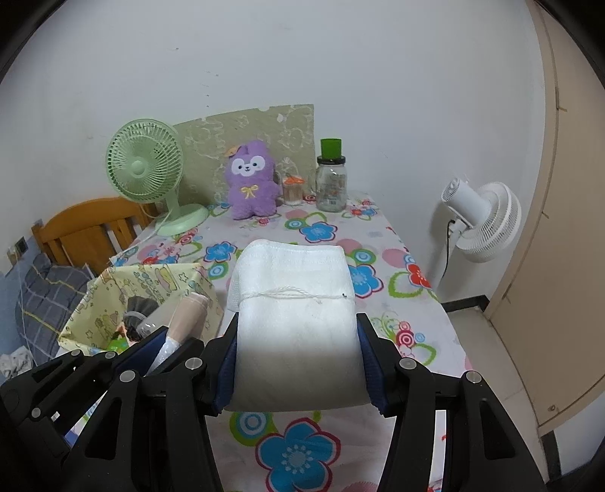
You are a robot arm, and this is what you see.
1. Which is closer to where the photo was taken from, pixel column 336, row 346 or the flowered table at column 400, row 287?
Pixel column 336, row 346
2. is pixel column 383, row 84 closer than 200mm to the camera
Yes or no?
No
3. Camera-to-pixel column 293, row 299 range? I need it in millimetres.
111mm
4. Quick one: pixel column 287, row 437 nearer the lens than pixel column 419, row 137? Yes or no?
Yes
5. Guess how far pixel column 408, row 176 is from the lens. I need it in millimetres.
688mm
6. In this picture, how far from the camera is pixel column 401, row 226? I need it in millimetres.
797mm
7. I want to know how far the flowered table at column 400, row 287 is from pixel column 383, row 84. I need it in millimetres.
587mm
